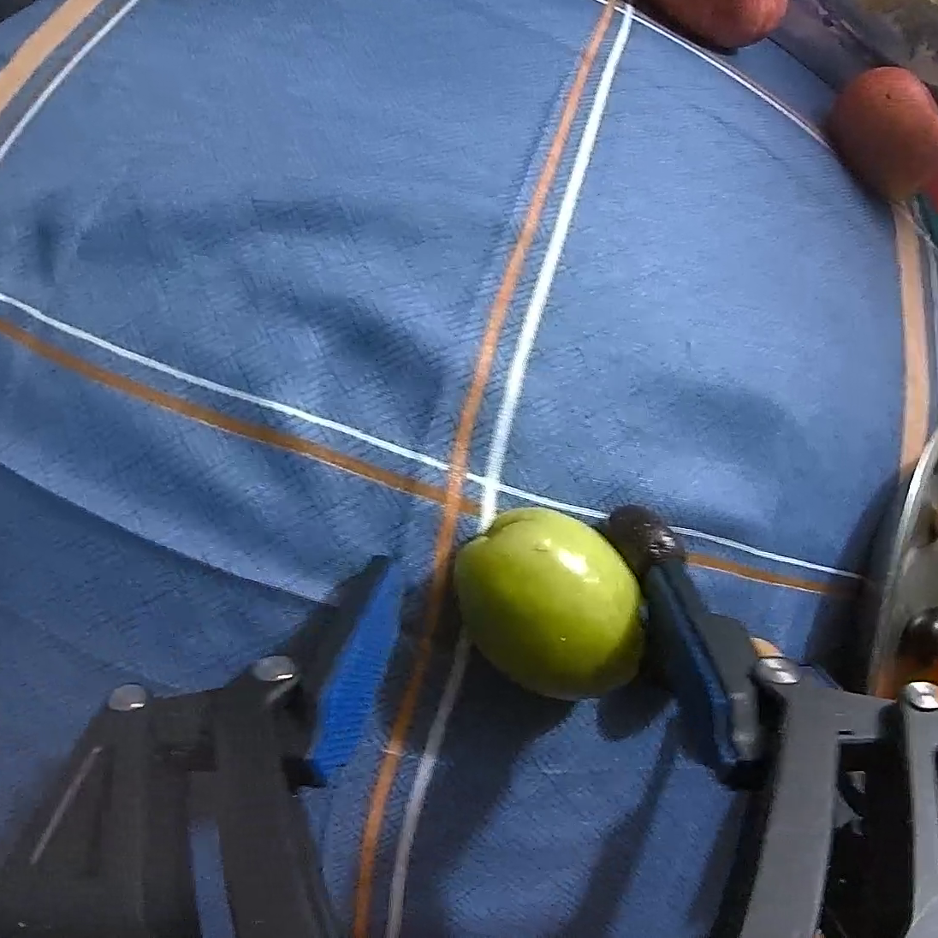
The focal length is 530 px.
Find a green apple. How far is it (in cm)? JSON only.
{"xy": [546, 596], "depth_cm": 10.4}
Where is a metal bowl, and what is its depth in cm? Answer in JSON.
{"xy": [922, 580], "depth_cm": 20.2}
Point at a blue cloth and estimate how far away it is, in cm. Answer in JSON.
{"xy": [222, 256], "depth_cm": 12.0}
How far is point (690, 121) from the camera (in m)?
0.186
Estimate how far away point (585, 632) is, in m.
0.105
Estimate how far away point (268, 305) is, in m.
0.123
